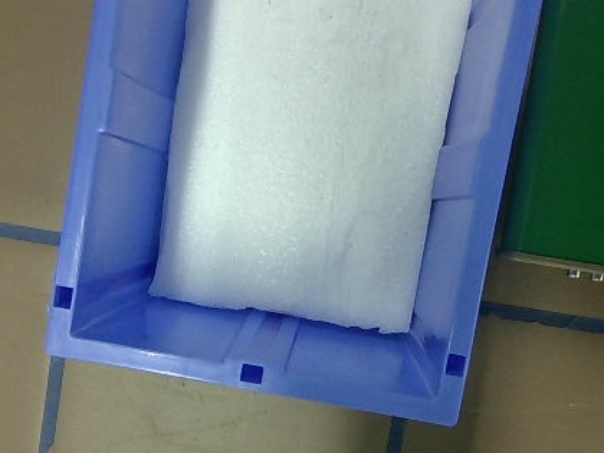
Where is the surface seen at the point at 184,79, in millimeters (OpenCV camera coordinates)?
(-72, -90, 417)

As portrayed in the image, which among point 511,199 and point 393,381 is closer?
point 393,381

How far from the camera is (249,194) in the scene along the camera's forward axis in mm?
418

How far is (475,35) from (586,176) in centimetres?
10.1

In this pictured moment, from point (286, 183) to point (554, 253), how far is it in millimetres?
163

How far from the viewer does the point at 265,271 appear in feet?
1.377

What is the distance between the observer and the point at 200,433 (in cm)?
45.8

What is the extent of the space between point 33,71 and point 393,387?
0.316 metres

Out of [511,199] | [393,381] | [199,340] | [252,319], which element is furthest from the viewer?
[252,319]

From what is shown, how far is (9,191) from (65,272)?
0.169 meters

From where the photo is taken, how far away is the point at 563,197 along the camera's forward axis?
372 millimetres

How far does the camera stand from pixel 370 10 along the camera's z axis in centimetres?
41.3

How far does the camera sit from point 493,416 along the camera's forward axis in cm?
45.1

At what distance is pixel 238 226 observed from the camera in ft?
1.375

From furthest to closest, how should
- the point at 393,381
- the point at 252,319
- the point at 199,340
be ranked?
the point at 252,319
the point at 199,340
the point at 393,381

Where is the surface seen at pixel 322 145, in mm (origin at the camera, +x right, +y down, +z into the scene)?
(13, -50, 416)

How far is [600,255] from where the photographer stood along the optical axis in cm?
37.1

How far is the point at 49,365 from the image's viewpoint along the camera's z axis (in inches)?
18.11

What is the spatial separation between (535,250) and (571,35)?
120 millimetres

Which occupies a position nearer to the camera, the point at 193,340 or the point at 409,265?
the point at 193,340

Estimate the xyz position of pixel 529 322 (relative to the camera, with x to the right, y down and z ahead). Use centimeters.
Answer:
(15.5, 6.5, 44.8)

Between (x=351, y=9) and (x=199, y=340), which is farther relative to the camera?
(x=351, y=9)

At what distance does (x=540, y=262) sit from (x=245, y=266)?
176 mm
